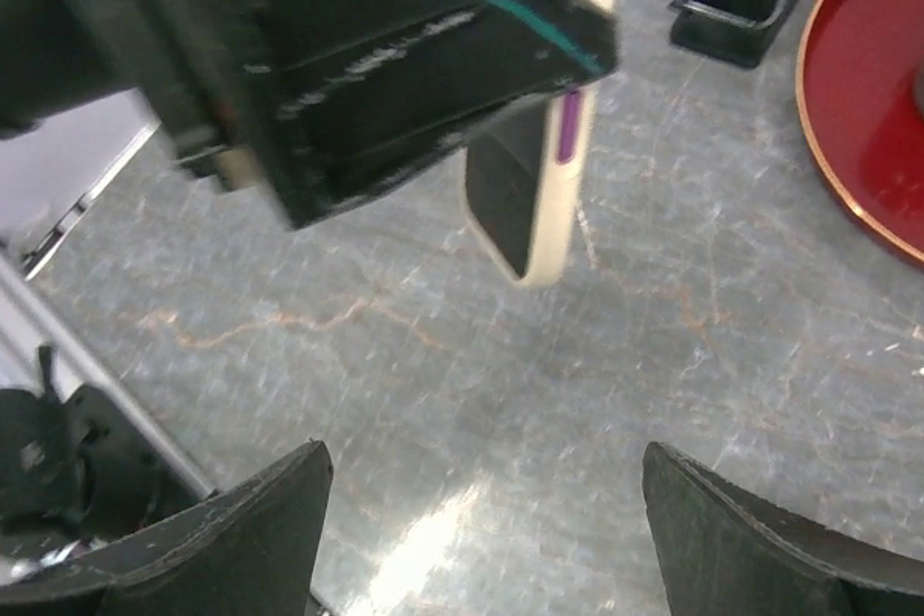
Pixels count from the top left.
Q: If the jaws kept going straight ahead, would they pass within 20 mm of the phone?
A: No.
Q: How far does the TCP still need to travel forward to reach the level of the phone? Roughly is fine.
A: 77 mm.
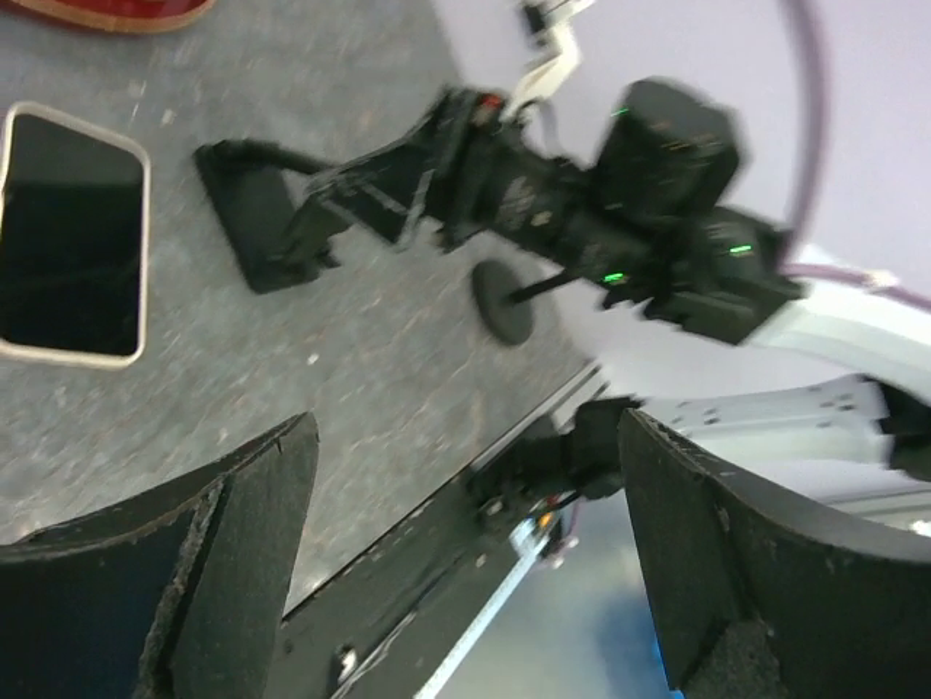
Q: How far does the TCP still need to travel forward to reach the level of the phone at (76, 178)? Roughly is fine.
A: 210 mm.
